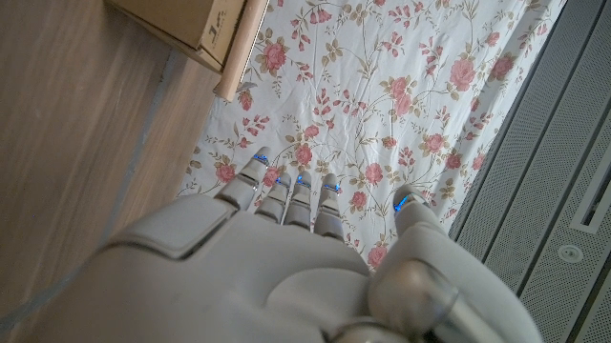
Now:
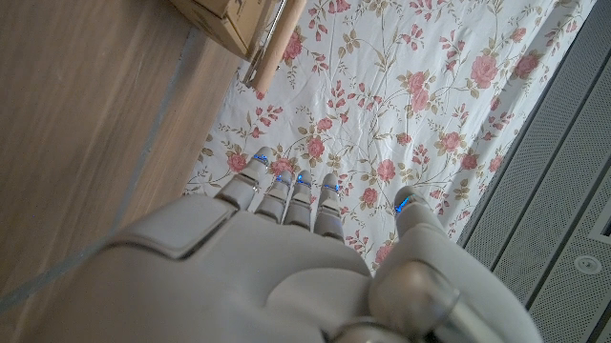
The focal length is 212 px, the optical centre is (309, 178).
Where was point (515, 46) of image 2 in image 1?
[490, 49]
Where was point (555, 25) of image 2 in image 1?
[526, 28]
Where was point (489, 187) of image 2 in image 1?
[474, 184]
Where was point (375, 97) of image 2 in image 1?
[360, 103]
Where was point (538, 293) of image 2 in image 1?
[526, 286]
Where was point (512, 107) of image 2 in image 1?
[491, 107]
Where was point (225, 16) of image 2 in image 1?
[200, 47]
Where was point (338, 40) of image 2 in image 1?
[321, 49]
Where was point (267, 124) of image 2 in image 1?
[255, 133]
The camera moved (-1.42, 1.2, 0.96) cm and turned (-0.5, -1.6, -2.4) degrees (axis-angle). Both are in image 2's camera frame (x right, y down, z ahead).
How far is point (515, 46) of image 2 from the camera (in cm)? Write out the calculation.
In image 1: (490, 49)
Lens distortion: small, but non-square pixels can throw off triangulation
Depth ~ 61.6 cm
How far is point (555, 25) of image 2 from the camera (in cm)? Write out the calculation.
In image 1: (526, 28)
Lens distortion: small, but non-square pixels can throw off triangulation
Depth ~ 64.0 cm
